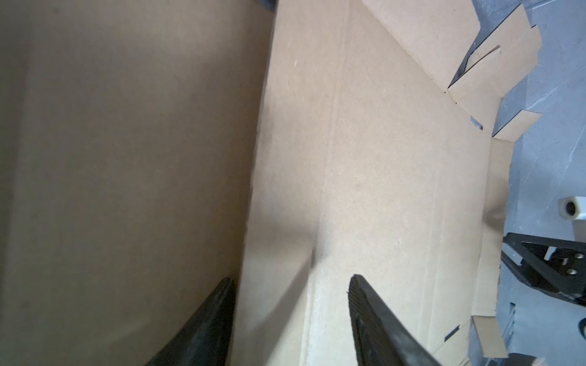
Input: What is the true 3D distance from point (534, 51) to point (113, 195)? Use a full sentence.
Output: A string stretched from point (534, 51) to point (113, 195) would measure 44.5 cm.
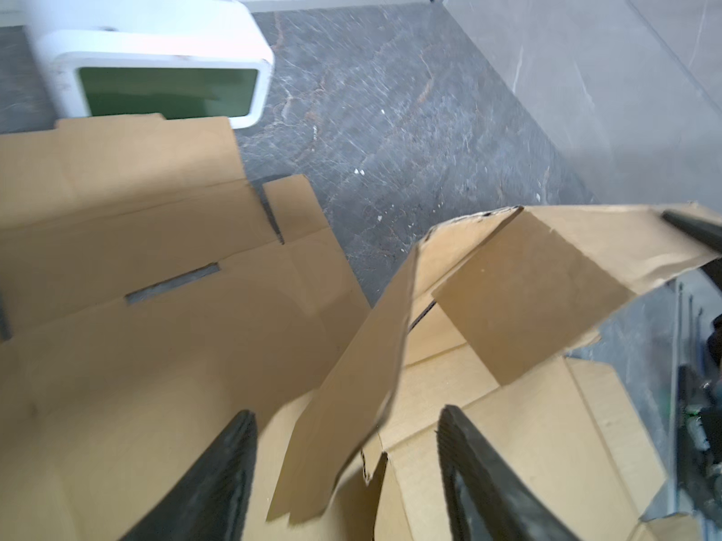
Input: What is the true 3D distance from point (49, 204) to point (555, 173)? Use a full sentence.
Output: A string stretched from point (49, 204) to point (555, 173) would measure 66.6 cm.
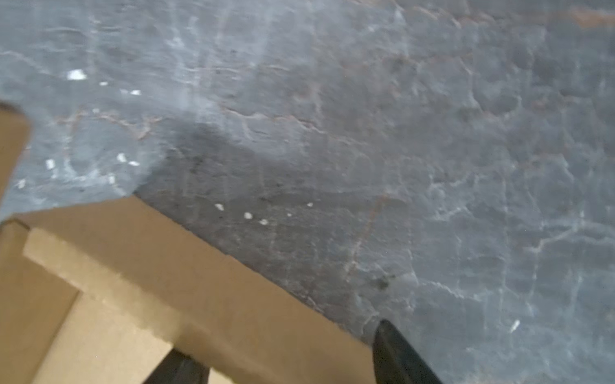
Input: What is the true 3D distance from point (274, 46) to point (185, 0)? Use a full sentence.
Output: A string stretched from point (274, 46) to point (185, 0) would measure 4.1 cm.
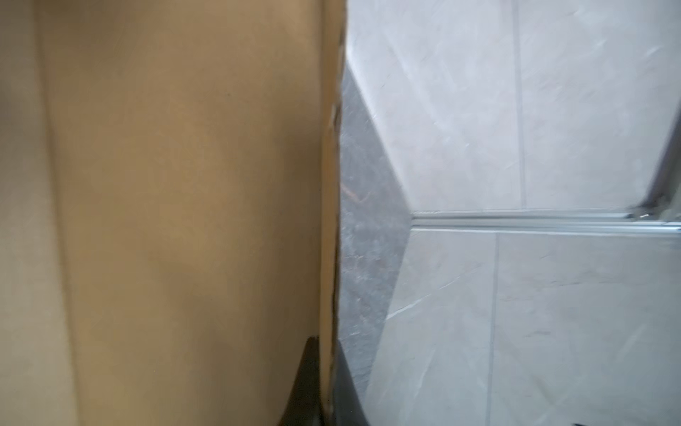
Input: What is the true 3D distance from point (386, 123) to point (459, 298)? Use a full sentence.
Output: A string stretched from point (386, 123) to point (459, 298) would measure 38.0 cm.
